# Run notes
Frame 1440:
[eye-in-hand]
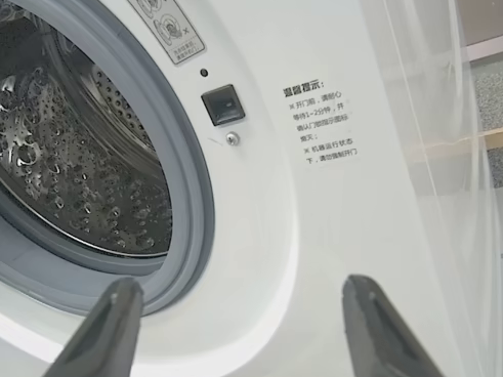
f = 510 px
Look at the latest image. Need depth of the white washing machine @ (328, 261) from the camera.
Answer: around 331 mm
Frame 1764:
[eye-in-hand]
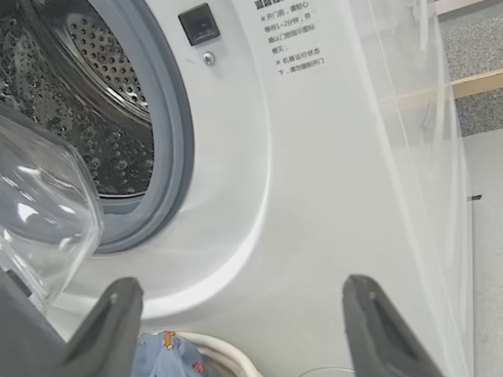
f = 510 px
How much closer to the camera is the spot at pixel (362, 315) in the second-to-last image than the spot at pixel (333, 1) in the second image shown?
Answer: 199 mm
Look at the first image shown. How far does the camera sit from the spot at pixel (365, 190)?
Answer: around 294 mm
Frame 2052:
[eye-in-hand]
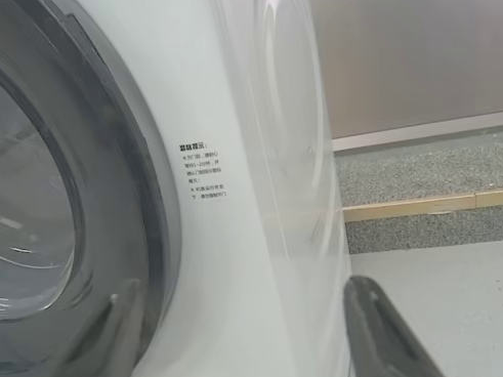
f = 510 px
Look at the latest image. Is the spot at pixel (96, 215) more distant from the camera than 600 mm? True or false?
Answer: false
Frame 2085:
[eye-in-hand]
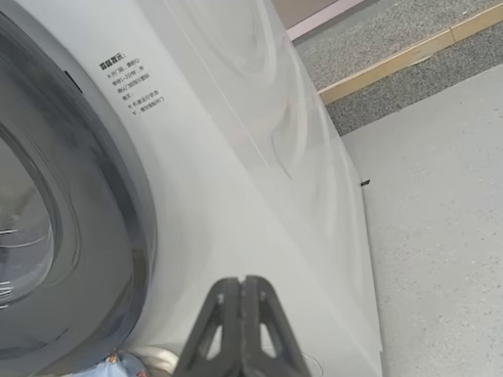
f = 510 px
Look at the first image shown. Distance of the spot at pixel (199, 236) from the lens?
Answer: around 384 mm
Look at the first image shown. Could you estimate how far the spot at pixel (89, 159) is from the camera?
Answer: around 724 mm
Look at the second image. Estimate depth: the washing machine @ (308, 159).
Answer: around 352 mm
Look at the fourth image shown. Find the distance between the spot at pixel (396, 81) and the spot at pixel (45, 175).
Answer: around 810 mm
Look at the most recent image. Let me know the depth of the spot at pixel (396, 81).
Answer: around 1053 mm
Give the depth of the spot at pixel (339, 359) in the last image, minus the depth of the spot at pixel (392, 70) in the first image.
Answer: 285 mm
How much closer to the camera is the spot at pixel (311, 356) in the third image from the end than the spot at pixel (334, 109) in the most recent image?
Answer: 602 mm
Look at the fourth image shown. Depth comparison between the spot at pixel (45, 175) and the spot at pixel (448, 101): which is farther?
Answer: the spot at pixel (448, 101)
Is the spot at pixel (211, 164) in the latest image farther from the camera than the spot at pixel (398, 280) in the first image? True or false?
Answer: true
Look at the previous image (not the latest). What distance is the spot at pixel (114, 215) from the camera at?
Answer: around 415 mm
